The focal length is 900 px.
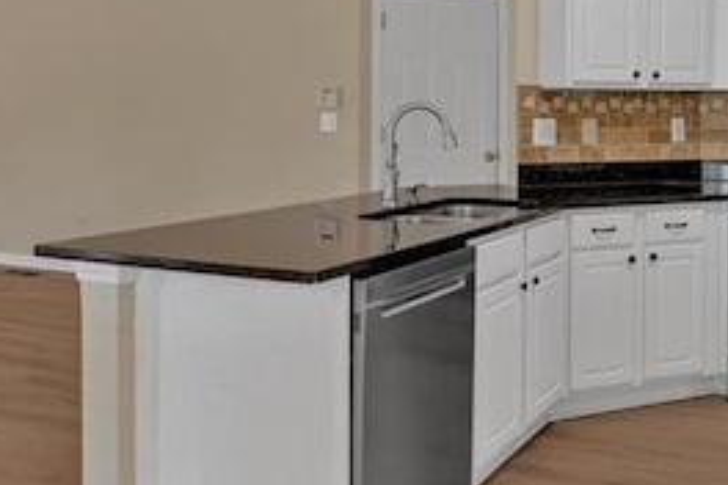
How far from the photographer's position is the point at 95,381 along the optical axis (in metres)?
2.60

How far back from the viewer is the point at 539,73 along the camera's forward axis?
4.02m

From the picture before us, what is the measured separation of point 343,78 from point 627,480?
3.44 metres

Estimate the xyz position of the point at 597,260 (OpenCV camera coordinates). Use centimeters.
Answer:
(96, 8, 366)

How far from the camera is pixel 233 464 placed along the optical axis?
2.48 metres

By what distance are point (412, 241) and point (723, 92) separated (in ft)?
7.53

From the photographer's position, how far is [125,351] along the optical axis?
8.45 feet

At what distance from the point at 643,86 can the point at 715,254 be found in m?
0.82

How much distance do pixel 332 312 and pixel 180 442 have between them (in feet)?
1.87

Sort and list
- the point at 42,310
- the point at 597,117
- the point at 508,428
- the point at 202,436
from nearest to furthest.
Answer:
the point at 202,436 < the point at 508,428 < the point at 597,117 < the point at 42,310

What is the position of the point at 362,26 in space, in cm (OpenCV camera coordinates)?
(0, -138, 572)

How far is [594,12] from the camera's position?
375 cm

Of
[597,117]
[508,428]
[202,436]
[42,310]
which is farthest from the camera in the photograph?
[42,310]

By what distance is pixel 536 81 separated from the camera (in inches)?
159

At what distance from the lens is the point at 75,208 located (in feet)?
23.8

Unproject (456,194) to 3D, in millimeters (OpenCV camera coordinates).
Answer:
(396, -205, 3813)

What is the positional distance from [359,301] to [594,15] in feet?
6.73

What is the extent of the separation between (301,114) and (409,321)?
12.0ft

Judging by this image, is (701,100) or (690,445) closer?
(690,445)

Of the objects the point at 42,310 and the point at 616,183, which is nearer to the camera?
the point at 616,183

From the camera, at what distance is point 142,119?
6.79 m

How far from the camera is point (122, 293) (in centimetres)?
254

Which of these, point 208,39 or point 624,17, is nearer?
point 624,17
